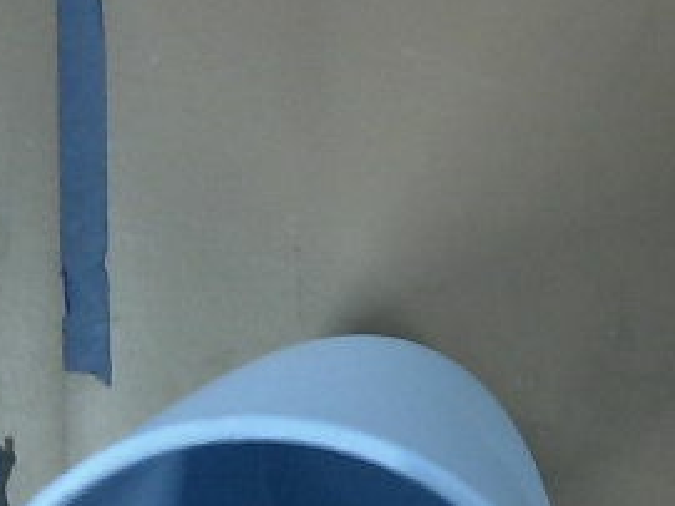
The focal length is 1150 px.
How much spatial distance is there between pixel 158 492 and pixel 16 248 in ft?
0.25

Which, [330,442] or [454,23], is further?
[454,23]

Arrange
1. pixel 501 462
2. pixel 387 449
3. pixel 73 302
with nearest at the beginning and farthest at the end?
pixel 387 449
pixel 501 462
pixel 73 302

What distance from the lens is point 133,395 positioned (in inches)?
9.95

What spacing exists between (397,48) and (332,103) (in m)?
0.02

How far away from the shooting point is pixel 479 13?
23.0cm

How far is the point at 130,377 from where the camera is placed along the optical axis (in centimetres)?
25.3

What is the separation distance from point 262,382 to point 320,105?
3.18 inches

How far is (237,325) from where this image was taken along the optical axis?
247mm

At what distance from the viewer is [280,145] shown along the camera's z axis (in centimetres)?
24.1

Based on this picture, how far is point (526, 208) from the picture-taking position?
9.17 inches

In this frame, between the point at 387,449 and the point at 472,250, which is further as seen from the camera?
the point at 472,250

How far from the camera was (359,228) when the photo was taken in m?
0.24

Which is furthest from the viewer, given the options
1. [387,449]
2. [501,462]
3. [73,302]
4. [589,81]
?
[73,302]

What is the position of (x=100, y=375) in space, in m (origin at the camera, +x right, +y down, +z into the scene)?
(-0.050, 0.026, 0.254)

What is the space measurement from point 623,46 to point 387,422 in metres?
0.11

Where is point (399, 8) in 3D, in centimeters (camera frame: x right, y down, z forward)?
(1.3, -4.9, 23.3)

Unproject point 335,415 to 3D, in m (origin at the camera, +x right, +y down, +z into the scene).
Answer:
(0.000, 0.020, 0.143)

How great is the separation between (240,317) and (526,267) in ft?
0.20

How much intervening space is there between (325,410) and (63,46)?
13.1cm

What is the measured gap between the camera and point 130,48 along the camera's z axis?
0.24 m

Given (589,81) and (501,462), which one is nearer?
(501,462)

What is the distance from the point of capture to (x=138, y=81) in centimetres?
24.4
